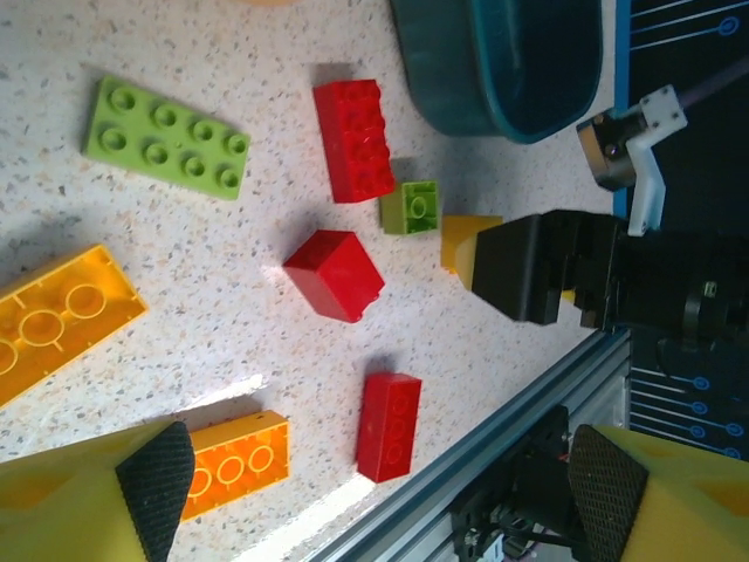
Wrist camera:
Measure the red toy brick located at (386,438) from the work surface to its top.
Approximately 2.4cm
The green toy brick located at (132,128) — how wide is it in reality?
Approximately 3.3cm
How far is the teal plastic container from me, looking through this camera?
Approximately 35.9cm
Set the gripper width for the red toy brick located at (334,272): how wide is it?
Approximately 4.1cm
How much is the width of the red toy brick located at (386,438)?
Approximately 3.6cm
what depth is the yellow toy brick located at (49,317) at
Approximately 16.1cm
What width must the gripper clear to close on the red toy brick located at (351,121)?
Approximately 3.5cm
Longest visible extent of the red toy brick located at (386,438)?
Approximately 6.7cm
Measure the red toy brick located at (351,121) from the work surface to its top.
Approximately 2.3cm
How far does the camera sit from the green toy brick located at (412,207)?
Approximately 28.8cm
